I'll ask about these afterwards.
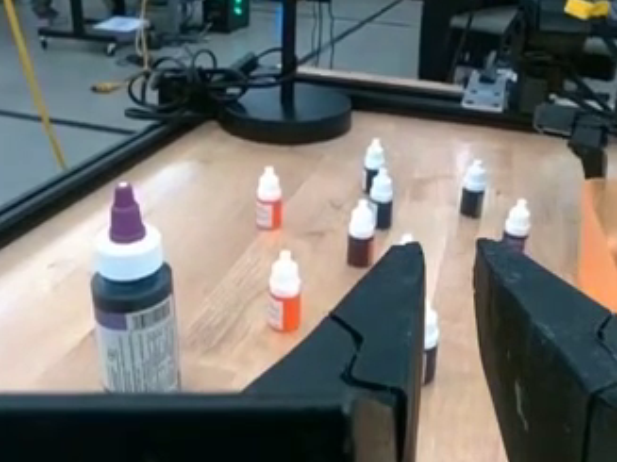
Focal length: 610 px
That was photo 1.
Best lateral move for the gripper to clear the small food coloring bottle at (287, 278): right.
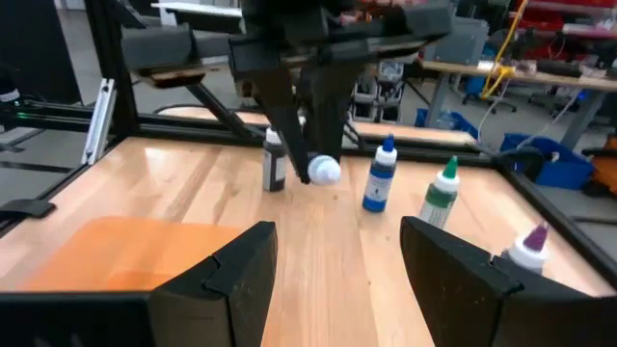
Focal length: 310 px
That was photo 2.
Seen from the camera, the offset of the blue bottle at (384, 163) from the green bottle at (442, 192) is 6 cm to the left, 4 cm up and 4 cm forward.
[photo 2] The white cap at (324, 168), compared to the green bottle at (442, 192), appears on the left side in the image.
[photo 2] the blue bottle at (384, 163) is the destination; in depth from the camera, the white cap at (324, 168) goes farther
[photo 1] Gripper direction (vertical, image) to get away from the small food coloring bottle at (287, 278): up.
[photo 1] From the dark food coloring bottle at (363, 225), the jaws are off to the right as seen in the photo.
